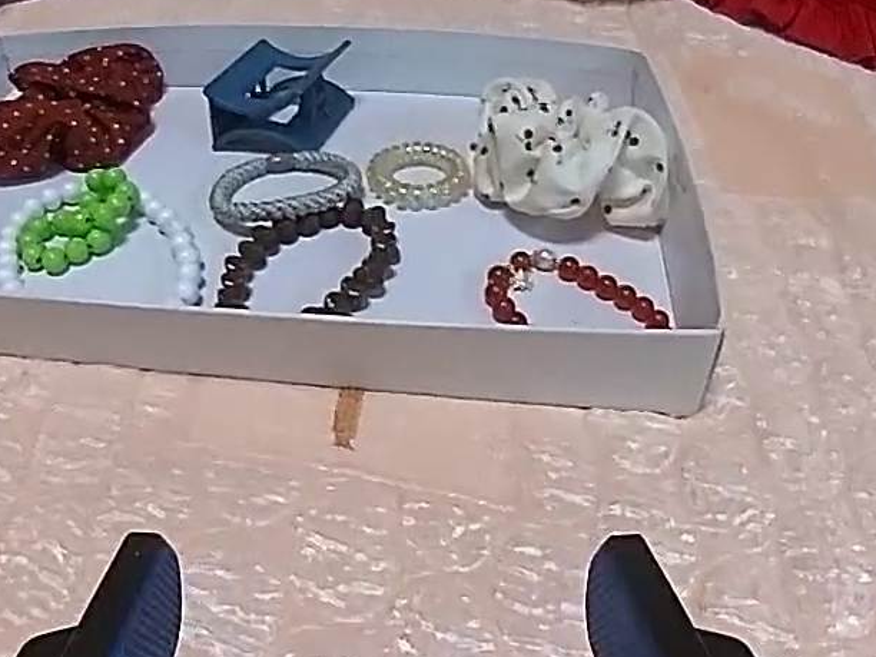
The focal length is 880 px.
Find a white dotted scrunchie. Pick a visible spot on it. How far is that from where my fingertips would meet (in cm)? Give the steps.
Where the fingertips would meet: at (375, 572), depth ~ 12.9 cm
White dotted scrunchie: at (573, 156), depth ~ 31.4 cm
Ahead = object depth - fingertip depth = 31.4 - 12.9 = 18.5 cm
Right of the fingertips ~ 7.4 cm
Down from the fingertips ~ -10.0 cm
Straight-line distance = sqrt(ahead**2 + right**2 + down**2) = sqrt(18.5**2 + 7.4**2 + (-10.0)**2) = 22.3 cm
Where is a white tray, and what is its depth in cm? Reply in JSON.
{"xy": [248, 349], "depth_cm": 27.2}
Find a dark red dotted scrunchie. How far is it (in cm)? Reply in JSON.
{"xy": [69, 125], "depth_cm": 35.9}
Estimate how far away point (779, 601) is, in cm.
20.8
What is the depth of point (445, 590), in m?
0.22
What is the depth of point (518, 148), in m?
0.32
